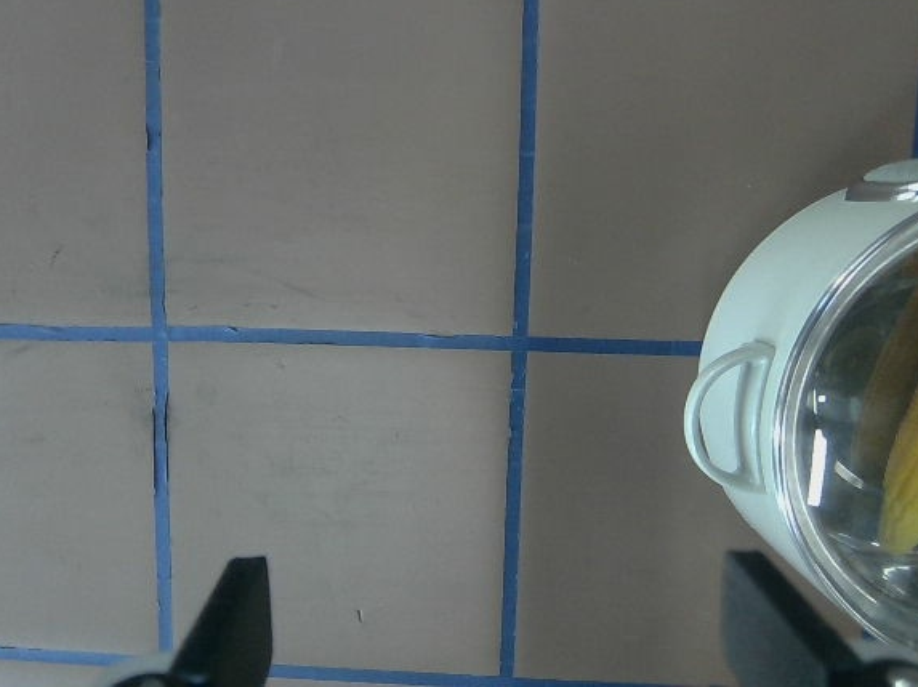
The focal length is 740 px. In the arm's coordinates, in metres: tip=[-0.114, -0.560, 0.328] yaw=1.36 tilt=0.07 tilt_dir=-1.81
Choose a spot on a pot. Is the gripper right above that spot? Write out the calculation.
Pot: pixel (803, 462)
Going straight down, the gripper lands at: (484, 342)
Gap right in the image ≈ 0.148 m
Gap up in the image ≈ -0.036 m
Image right, in the arm's axes = (cos(yaw), sin(yaw)) = (cos(1.36), sin(1.36)) = (0.209, 0.978)
Image up, in the arm's axes = (-sin(yaw), cos(yaw)) = (-0.978, 0.209)
Move = gap right · image right + gap up · image up = 0.148 · (0.209, 0.978) + (-0.036) · (-0.978, 0.209) = (0.066, 0.137) m
New position = tip + move = (-0.114, -0.560) + (0.066, 0.137) = (-0.048, -0.423) m
Distance to move = √(0.066² + 0.137²) = 0.152 m
Lined up (within 0.02 m)? 0.152 ≥ 0.02, so no
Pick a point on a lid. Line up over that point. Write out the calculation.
Lid: pixel (856, 442)
Going straight down, the gripper lands at: (484, 342)
Gap right in the image ≈ 0.218 m
Gap up in the image ≈ -0.054 m
Image right, in the arm's axes = (cos(yaw), sin(yaw)) = (cos(1.36), sin(1.36)) = (0.209, 0.978)
Image up, in the arm's axes = (-sin(yaw), cos(yaw)) = (-0.978, 0.209)
Move = gap right · image right + gap up · image up = 0.218 · (0.209, 0.978) + (-0.054) · (-0.978, 0.209) = (0.098, 0.202) m
New position = tip + move = (-0.114, -0.560) + (0.098, 0.202) = (-0.016, -0.358) m
Distance to move = √(0.098² + 0.202²) = 0.225 m
Lined up already (within 0.02 m)? 0.225 ≥ 0.02, so no
